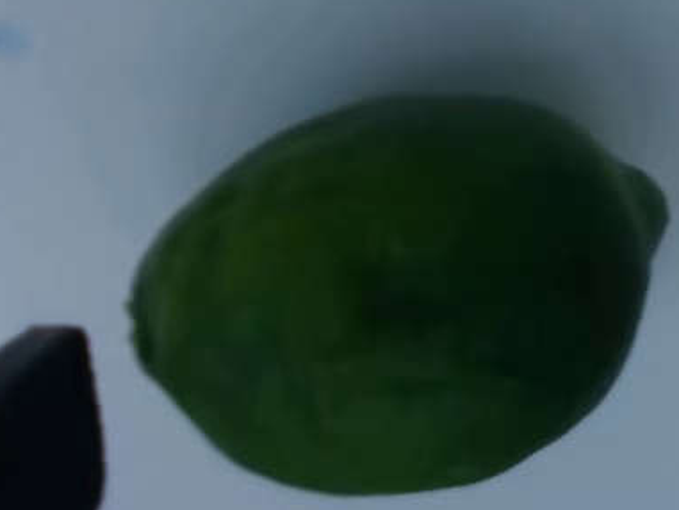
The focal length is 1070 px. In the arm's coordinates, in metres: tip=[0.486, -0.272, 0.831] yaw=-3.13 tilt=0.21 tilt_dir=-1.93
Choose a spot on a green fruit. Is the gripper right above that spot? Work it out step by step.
Green fruit: pixel (396, 289)
Where the gripper would land: (480, 244)
Error right in the picture ≈ -0.013 m
Error up in the picture ≈ -0.005 m
Picture right, in the arm's axes = (cos(yaw), sin(yaw)) = (cos(-3.13), sin(-3.13)) = (-1.000, -0.012)
Picture up, in the arm's axes = (-sin(yaw), cos(yaw)) = (0.012, -1.000)
Move = error right * picture right + error up * picture up = -0.013 * (-1.000, -0.012) + (-0.005) * (0.012, -1.000) = (0.013, 0.005) m
Goal = tip + move = (0.486, -0.272) + (0.013, 0.005) = (0.499, -0.267) m
Distance to move = sqrt(0.013^2 + 0.005^2) = 0.014 m
Lined up (within 0.02 m)? 0.014 < 0.02, so yes
